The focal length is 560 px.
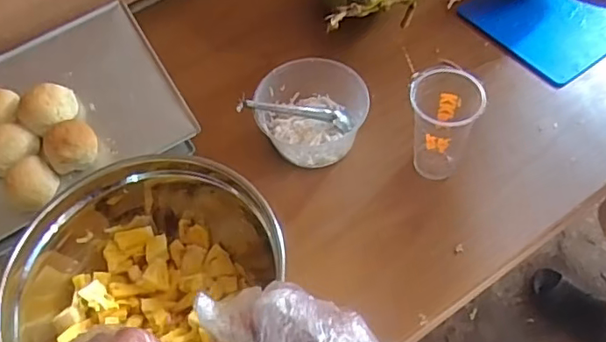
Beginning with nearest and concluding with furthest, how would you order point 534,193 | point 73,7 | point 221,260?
1. point 221,260
2. point 534,193
3. point 73,7

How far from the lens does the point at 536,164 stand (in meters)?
0.860

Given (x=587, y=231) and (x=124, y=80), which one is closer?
(x=124, y=80)

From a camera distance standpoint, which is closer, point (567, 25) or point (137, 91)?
point (137, 91)

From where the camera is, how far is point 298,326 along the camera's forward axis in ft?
1.120

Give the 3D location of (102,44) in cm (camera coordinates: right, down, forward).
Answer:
(-33.9, -21.4, 95.7)

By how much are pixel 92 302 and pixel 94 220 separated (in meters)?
0.180

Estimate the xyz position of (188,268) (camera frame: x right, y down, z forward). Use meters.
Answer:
(-0.153, 0.131, 0.757)

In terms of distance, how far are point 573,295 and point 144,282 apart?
1.128 meters

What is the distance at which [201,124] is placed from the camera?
871 millimetres

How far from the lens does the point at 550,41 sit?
100.7 centimetres

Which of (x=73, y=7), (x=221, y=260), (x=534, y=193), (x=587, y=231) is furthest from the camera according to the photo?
(x=587, y=231)

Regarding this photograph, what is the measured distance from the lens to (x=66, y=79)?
0.936 meters

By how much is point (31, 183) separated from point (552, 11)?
3.046ft

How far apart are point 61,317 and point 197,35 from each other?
0.559 m

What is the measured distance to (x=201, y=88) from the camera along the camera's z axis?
34.78 inches

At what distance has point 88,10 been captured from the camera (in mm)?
1016

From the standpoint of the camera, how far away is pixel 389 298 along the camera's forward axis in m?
0.755

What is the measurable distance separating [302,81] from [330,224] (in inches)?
9.64

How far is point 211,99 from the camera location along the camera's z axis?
87.6cm

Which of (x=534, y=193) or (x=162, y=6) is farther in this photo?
(x=162, y=6)

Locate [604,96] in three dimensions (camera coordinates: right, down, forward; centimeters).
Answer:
(48.3, -12.0, 90.5)

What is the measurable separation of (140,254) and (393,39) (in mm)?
592
